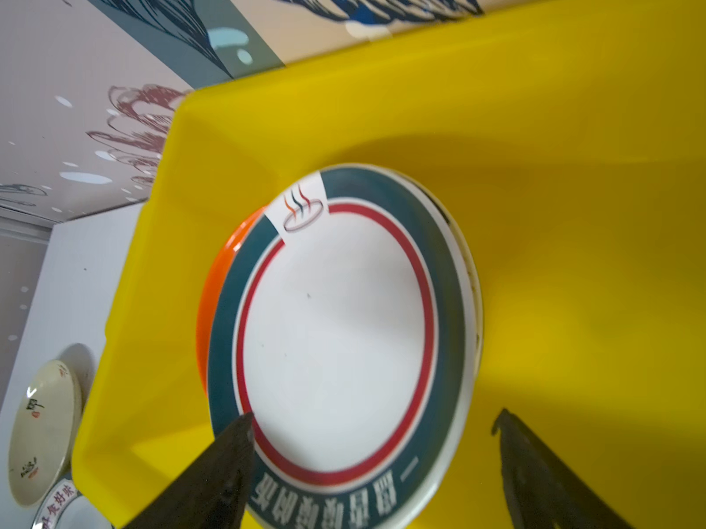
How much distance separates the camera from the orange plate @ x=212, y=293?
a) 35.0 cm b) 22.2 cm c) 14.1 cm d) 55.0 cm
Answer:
b
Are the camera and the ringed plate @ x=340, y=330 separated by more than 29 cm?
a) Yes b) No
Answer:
b
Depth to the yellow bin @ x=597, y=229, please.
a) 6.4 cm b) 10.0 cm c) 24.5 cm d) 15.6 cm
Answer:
d
